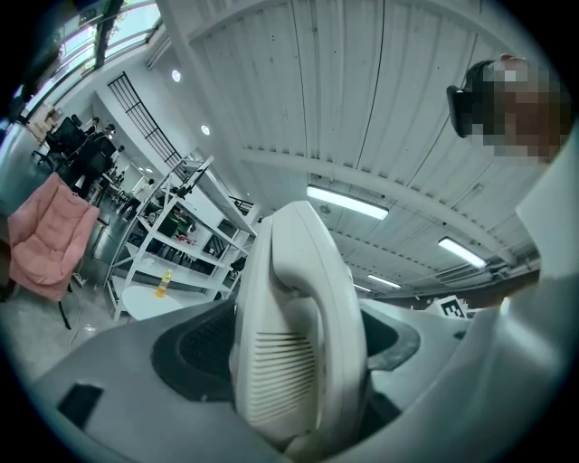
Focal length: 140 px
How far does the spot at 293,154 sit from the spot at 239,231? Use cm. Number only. 214
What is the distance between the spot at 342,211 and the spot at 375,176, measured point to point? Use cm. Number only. 108
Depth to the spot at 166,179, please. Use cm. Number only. 130
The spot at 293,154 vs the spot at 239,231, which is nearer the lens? spot at 293,154
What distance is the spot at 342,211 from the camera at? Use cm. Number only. 260
